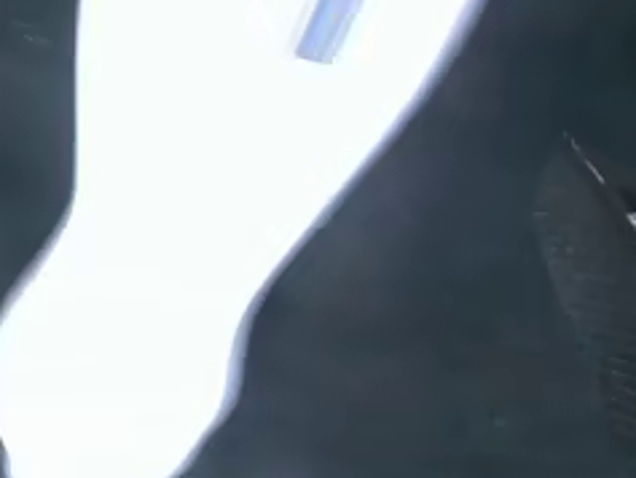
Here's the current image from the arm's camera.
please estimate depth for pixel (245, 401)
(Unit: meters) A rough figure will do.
approximately 0.19 meters
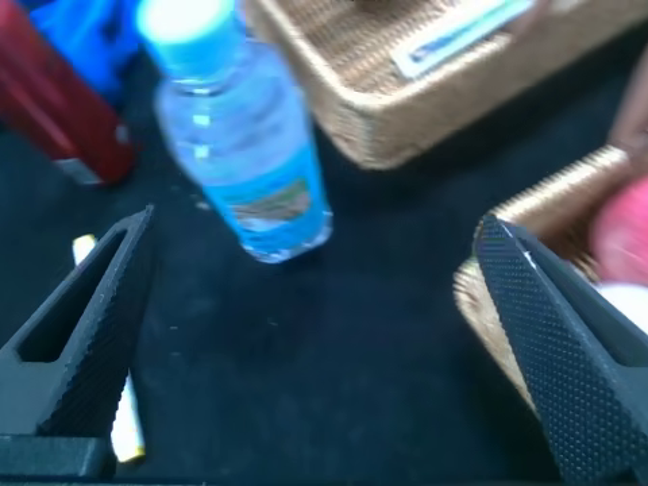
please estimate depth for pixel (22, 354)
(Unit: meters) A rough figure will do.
approximately 0.07 meters
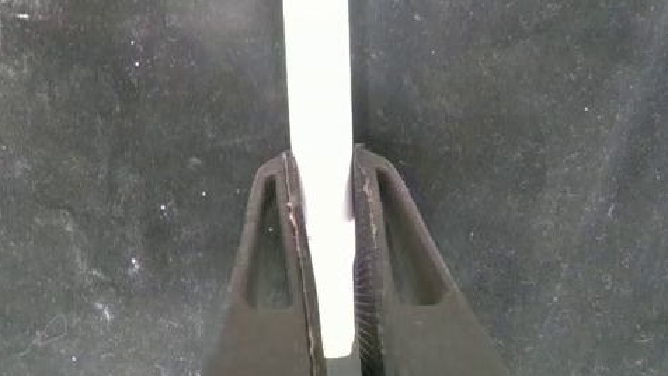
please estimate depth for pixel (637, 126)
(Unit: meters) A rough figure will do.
approximately 0.14 meters
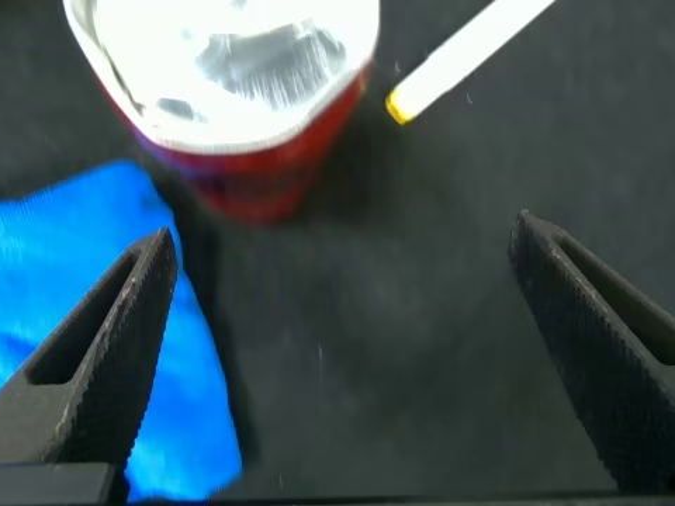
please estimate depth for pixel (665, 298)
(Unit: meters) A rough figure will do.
approximately 0.26 meters
